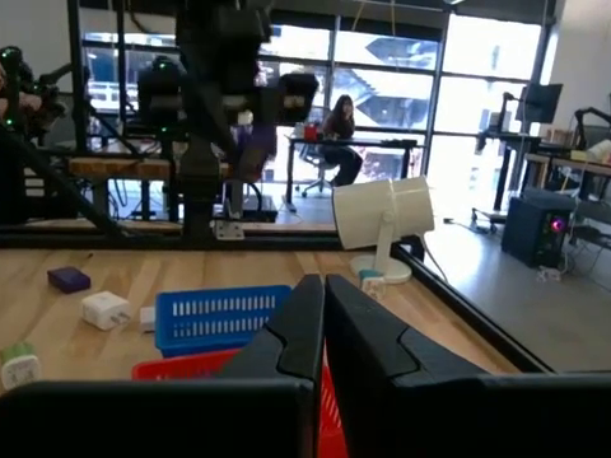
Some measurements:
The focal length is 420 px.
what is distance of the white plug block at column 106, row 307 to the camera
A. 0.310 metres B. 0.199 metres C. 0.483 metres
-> C
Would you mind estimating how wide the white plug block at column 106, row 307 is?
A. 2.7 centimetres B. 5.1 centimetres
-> B
